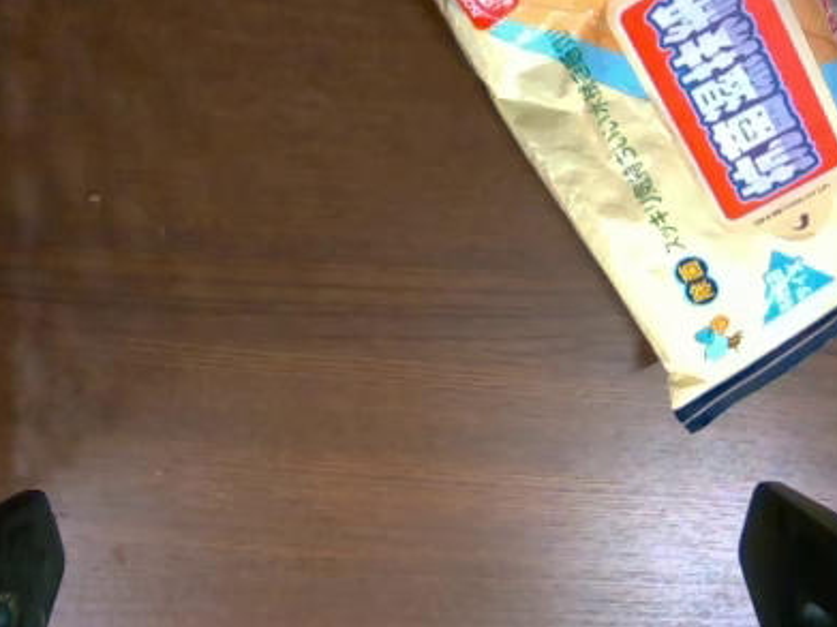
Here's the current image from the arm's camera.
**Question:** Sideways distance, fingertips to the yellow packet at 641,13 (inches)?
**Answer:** Right: 3.1 inches.

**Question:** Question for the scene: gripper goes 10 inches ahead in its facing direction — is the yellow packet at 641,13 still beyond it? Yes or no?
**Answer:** No.

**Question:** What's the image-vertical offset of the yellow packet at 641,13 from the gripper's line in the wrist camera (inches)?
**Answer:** Up: 2.0 inches.

